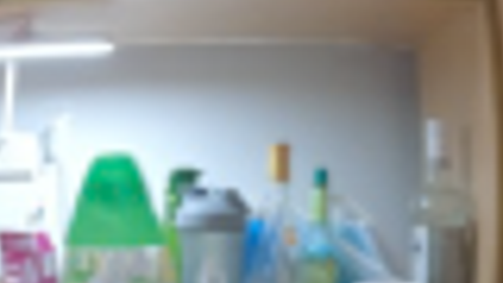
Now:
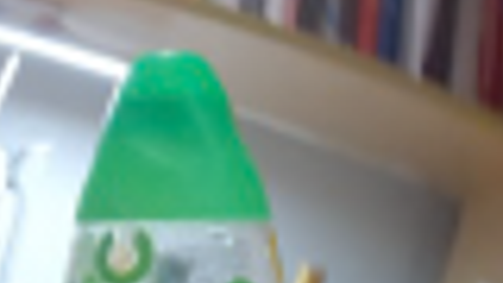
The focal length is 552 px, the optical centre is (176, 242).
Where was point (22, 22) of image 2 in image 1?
[4, 39]
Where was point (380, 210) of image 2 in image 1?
[353, 79]
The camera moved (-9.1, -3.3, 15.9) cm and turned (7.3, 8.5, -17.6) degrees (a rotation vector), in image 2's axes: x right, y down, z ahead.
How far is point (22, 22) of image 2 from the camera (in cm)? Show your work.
In image 1: (4, 39)
Lens distortion: too large to triangulate
Depth ≈ 50.4 cm
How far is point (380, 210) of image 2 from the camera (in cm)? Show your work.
In image 1: (353, 79)
Lens distortion: too large to triangulate
Depth ≈ 83.1 cm
